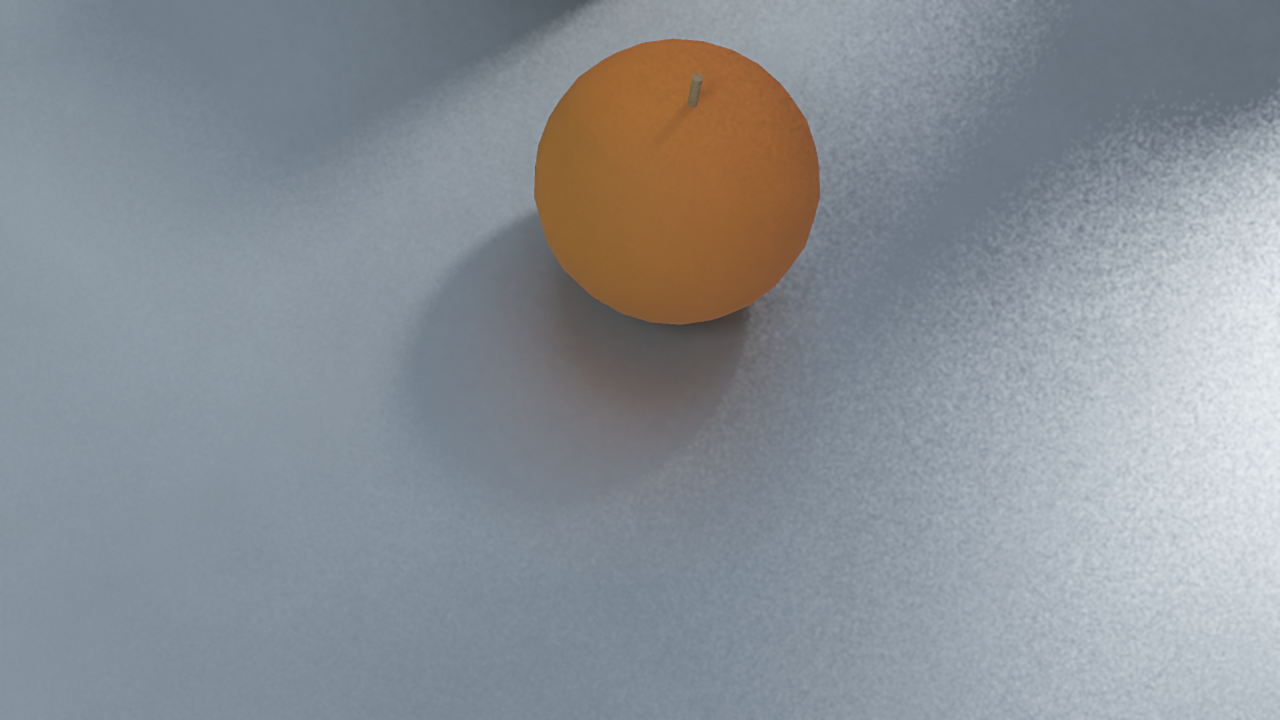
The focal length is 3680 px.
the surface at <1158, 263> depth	933 millimeters
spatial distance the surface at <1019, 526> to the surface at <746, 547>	67 millimeters
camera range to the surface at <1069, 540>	886 millimeters
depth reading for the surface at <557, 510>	875 millimeters
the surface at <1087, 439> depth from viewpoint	902 millimeters
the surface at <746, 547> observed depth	875 millimeters
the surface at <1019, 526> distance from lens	886 millimeters
